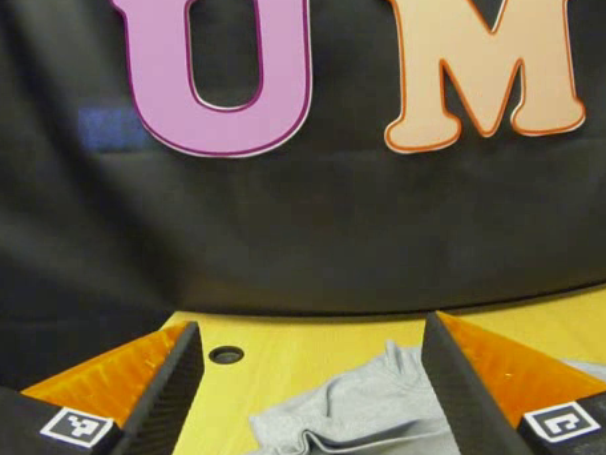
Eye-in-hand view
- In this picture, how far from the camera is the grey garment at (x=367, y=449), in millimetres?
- About 377mm.
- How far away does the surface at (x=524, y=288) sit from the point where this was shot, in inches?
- Roughly 25.7in from the viewpoint.
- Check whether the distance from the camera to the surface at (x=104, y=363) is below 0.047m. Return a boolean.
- False
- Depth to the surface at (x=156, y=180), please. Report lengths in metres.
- Roughly 0.563m.
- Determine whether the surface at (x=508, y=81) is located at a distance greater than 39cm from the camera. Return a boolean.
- True
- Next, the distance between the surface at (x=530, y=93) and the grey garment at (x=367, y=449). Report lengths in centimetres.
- roughly 56.3cm
